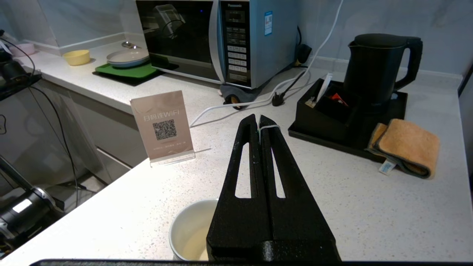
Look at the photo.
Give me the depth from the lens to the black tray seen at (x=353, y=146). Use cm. Approx. 52.0 cm.
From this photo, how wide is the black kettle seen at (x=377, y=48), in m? Approx. 0.190 m.
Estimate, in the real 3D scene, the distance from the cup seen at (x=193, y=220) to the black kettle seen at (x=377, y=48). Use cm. Approx. 56.2 cm.
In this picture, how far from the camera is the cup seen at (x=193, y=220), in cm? Approx. 32.0 cm.
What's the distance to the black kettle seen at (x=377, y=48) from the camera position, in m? Approx. 0.562 m.
